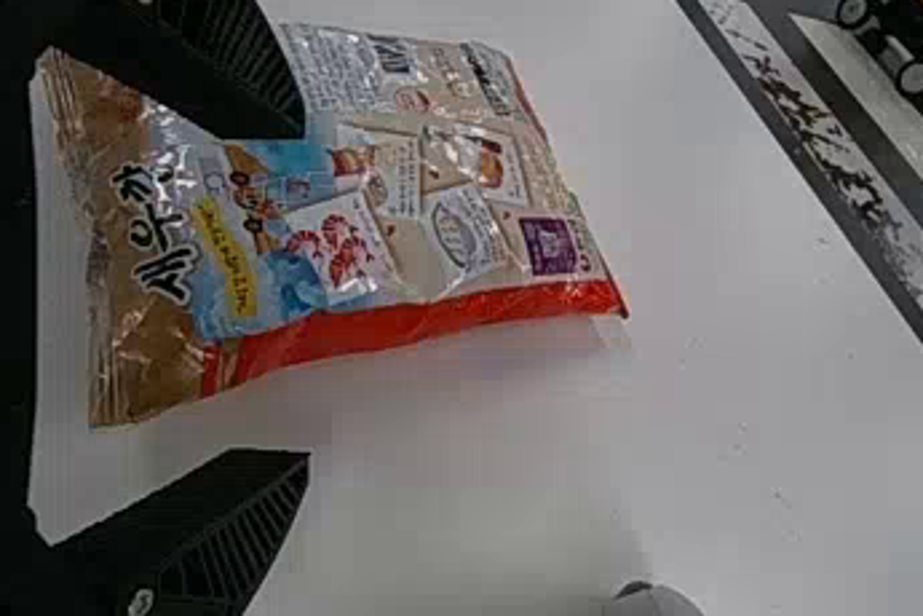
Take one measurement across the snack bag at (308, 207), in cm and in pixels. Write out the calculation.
Physical span: about 18.4 cm
Edge pixels: (91, 238), (557, 173)
Span in the image = sqrt((557 - 91)^2 + (238 - 173)^2) = 471 px
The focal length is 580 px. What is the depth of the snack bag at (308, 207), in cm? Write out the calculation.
Distance = focal length * physical span / span in the image = 580 * 18.4 / 471 = 22.7 cm
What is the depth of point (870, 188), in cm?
228.8
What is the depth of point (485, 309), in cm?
23.7
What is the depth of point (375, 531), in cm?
20.8
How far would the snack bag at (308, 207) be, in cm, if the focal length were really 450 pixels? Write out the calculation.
Distance = focal length * physical span / span in the image = 450 * 18.4 / 471 = 17.6 cm
